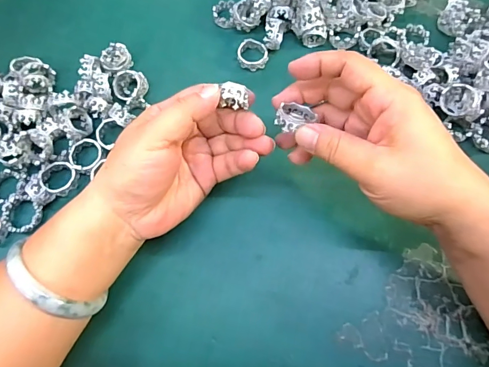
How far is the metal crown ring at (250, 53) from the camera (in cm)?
36.0
